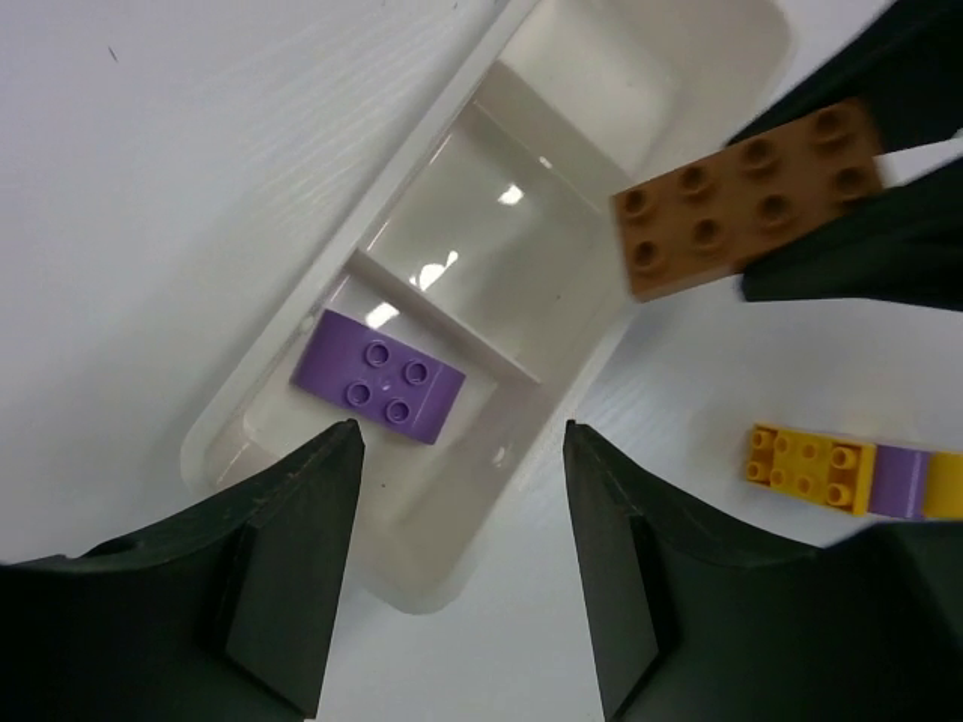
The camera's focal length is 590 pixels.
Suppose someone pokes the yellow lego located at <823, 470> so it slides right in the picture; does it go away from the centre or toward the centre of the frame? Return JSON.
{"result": "away from the centre"}

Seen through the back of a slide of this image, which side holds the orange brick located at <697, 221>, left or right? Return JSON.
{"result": "left"}

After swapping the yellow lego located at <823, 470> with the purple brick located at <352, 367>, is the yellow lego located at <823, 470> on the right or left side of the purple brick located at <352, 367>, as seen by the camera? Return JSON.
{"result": "left"}

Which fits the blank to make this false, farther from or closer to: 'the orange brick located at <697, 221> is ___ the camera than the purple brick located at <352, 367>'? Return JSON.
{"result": "farther from"}

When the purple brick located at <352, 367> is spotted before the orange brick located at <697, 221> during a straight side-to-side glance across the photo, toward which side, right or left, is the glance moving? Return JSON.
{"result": "right"}

